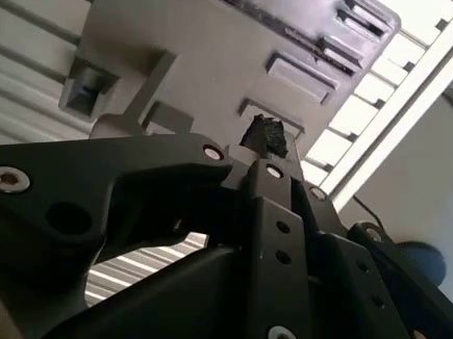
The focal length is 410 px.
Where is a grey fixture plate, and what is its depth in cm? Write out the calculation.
Pixel: (263, 29)
Edges: (94, 0), (378, 54)
Size in pixels = √((378 − 94)² + (54 − 0)²) = 289 px
Physical size ≈ 22.7 cm
Distance from the camera = focal length × physical size ÷ size in pixels = 410 × 22.7 ÷ 289 = 32.2 cm
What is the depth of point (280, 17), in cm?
31.7
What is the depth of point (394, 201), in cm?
142.9
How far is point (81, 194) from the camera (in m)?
0.074
